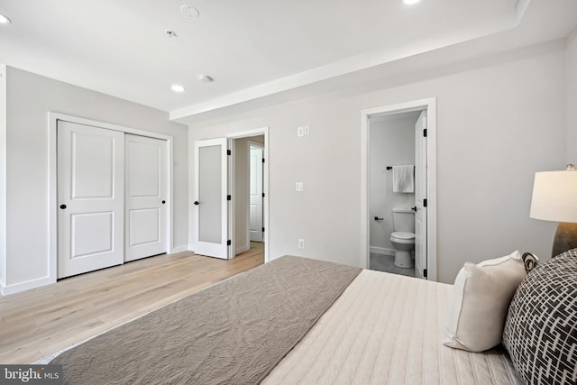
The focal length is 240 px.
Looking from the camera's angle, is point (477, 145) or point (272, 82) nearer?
point (477, 145)

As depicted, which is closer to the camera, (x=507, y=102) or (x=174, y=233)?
(x=507, y=102)

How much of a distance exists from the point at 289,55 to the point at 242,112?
1496 millimetres

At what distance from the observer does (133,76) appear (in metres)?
2.86

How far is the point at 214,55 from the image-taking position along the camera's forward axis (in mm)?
2438

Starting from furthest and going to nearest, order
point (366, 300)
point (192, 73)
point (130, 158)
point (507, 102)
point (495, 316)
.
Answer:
point (130, 158) > point (192, 73) > point (507, 102) > point (366, 300) > point (495, 316)

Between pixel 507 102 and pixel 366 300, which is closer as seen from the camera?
pixel 366 300

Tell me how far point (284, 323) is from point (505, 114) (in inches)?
99.4

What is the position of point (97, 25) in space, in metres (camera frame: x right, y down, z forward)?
(-1.55, -1.36, 1.97)

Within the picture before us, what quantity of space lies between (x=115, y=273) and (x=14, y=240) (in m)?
1.06

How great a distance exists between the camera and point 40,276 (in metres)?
2.83

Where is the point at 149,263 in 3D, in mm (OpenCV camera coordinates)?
(-2108, 1078, 3662)

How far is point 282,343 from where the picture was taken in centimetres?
89

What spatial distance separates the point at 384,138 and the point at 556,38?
2.39 metres

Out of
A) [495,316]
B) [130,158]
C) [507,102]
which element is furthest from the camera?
[130,158]

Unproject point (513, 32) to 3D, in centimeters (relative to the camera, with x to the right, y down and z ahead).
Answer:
(172, -123, 185)

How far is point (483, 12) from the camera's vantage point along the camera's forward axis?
5.85ft

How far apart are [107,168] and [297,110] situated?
2.80 m

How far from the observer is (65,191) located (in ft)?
10.00

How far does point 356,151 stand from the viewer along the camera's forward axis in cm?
283

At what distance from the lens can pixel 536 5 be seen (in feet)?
5.18

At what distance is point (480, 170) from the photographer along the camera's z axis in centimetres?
221

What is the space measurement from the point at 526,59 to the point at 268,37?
7.23 feet
